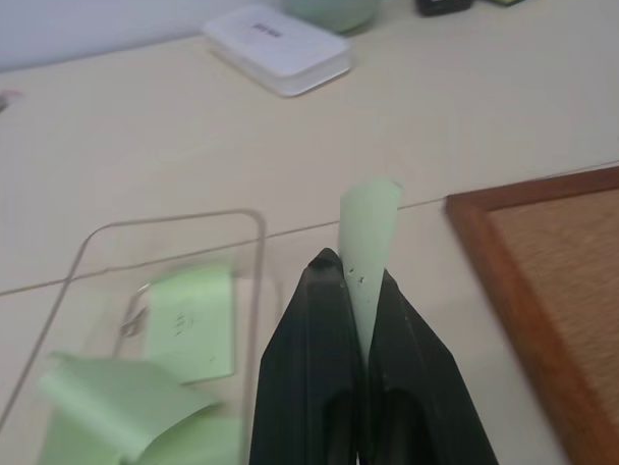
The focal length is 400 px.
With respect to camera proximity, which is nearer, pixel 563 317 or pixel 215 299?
pixel 563 317

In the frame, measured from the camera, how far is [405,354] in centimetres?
6.4

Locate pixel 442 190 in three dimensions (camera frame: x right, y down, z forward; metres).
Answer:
(0.092, -0.029, 0.275)

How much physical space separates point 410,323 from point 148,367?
169mm

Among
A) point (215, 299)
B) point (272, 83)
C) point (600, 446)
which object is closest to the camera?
point (600, 446)

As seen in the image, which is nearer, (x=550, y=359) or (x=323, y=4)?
(x=550, y=359)

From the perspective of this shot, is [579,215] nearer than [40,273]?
Yes

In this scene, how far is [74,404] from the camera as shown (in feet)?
0.518

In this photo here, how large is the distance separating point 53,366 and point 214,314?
0.083 m

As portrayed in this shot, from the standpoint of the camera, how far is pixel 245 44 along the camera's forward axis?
1.392 feet

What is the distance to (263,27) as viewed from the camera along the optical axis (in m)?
0.442

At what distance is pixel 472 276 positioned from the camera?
0.223 meters

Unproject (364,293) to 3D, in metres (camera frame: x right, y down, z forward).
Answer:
(0.010, 0.012, 0.075)

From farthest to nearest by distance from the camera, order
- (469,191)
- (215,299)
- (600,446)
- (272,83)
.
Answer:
1. (272,83)
2. (469,191)
3. (215,299)
4. (600,446)

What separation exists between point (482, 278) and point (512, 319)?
0.094 feet

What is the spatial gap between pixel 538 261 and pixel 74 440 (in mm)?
238

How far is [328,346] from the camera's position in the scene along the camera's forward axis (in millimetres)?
64

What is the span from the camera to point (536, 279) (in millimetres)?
211

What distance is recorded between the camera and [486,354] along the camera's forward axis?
0.640 feet

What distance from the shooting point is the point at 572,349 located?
184 millimetres

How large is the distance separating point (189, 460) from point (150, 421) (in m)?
0.035

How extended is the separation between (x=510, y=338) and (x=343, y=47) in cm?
31.1

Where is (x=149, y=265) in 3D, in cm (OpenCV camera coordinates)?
(-10.6, 2.2, 26.3)
